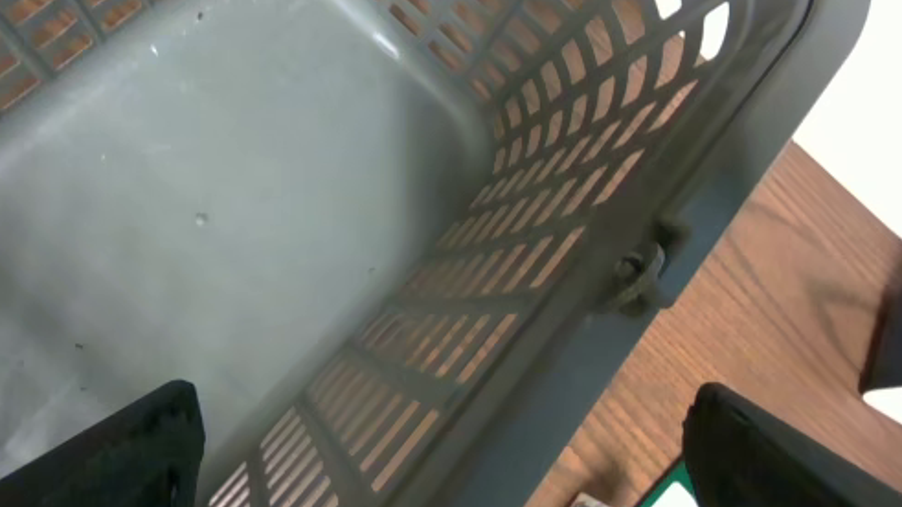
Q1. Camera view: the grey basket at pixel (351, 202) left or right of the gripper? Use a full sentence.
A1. Horizontally, the grey basket at pixel (351, 202) is offset from the gripper to the left.

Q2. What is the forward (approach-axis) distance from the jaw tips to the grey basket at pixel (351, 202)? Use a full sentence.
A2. The gripper's remaining advance to be level with the grey basket at pixel (351, 202) is 0.277 m.

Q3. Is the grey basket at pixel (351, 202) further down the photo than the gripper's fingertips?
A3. No.

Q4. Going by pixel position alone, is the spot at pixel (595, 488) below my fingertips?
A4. Yes.

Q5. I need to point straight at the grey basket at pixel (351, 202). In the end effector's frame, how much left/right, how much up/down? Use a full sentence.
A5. Aligning the claw with the grey basket at pixel (351, 202) in the end effector's frame takes 0.058 m left and 0.097 m down.

